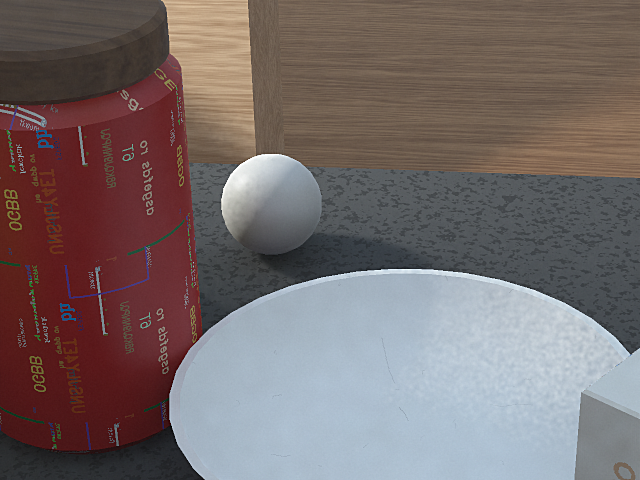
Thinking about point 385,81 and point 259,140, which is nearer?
point 259,140

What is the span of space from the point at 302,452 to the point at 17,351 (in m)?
0.088

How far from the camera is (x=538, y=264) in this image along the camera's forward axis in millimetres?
511

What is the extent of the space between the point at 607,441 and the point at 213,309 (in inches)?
8.02

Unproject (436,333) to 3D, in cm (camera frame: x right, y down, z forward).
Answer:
(3.8, 3.0, 44.8)

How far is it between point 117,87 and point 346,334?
0.125m

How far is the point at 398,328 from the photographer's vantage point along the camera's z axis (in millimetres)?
450

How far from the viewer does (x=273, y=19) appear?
1.735m

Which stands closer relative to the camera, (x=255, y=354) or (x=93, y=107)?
(x=93, y=107)

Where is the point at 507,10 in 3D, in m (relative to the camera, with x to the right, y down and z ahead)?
(0.350, -0.428, 2.581)

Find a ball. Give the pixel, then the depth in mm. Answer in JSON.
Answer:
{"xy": [271, 204], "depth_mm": 499}

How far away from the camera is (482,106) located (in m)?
2.192

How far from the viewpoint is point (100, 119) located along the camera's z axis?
363mm

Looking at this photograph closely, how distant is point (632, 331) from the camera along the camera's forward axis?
46.9cm

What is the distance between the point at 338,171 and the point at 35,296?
222mm

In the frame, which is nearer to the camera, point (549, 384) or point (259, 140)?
point (549, 384)

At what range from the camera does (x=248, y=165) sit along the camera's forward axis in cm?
50.8

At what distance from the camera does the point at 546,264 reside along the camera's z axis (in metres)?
0.510
